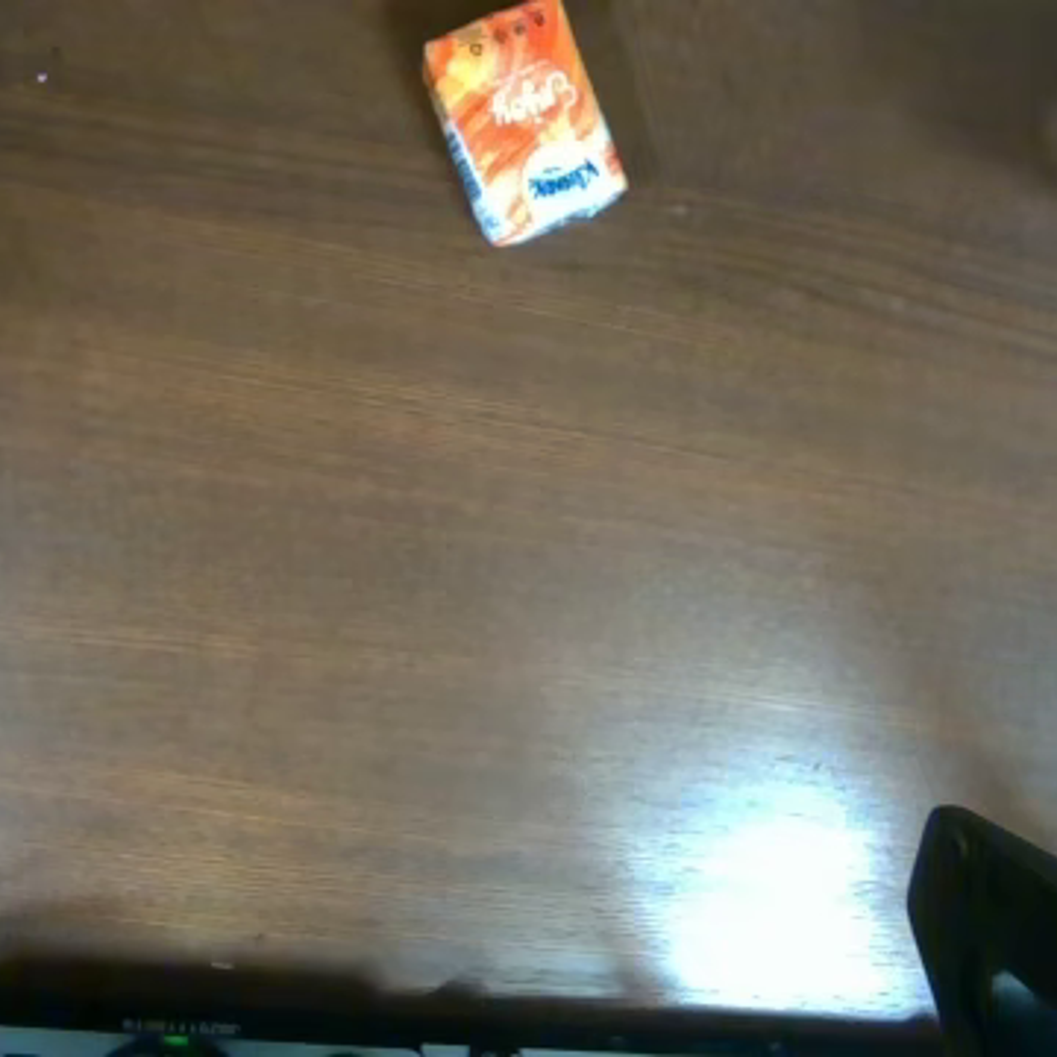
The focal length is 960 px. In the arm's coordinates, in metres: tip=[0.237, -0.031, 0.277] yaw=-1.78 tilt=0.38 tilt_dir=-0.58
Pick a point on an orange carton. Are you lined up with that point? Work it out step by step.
Orange carton: pixel (509, 83)
Going straight down, the gripper lands at: (339, 541)
Gap right in the picture ≈ 0.058 m
Gap up in the picture ≈ 0.168 m
Picture right, in the arm's axes = (cos(yaw), sin(yaw)) = (cos(-1.78), sin(-1.78)) = (-0.208, -0.978)
Picture up, in the arm's axes = (-sin(yaw), cos(yaw)) = (0.978, -0.208)
Move = gap right × picture right + gap up × picture up = 0.058 × (-0.208, -0.978) + 0.168 × (0.978, -0.208) = (0.152, -0.092) m
New position = tip + move = (0.237, -0.031) + (0.152, -0.092) = (0.389, -0.123) m
Distance to move = √(0.152² + (-0.092)²) = 0.178 m
Lined up (within 0.02 m)? 0.178 ≥ 0.02, so no
